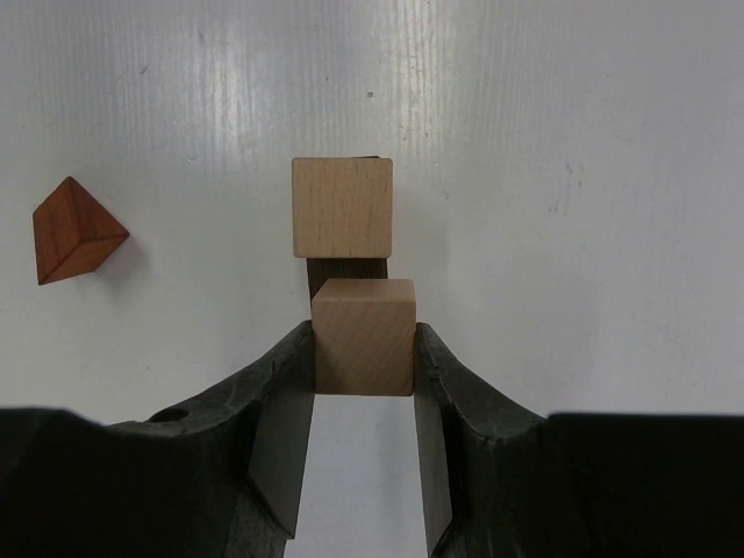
Dragging both straight at the camera, does the reddish-brown block at (76, 233) reach it after the light tan block at (363, 316)?
yes
To drag a cursor across this photo from the reddish-brown block at (76, 233) to the light tan block at (363, 316), which way would you move the mouse, left or right?
right
Suppose the robot spins its wrist half a turn around the camera's viewing axis. Would the reddish-brown block at (76, 233) then appear right or left of the light tan block at (363, 316)?
right
If both were the same real size, which would look smaller in the photo: the reddish-brown block at (76, 233) or the light tan block at (363, 316)?
the reddish-brown block
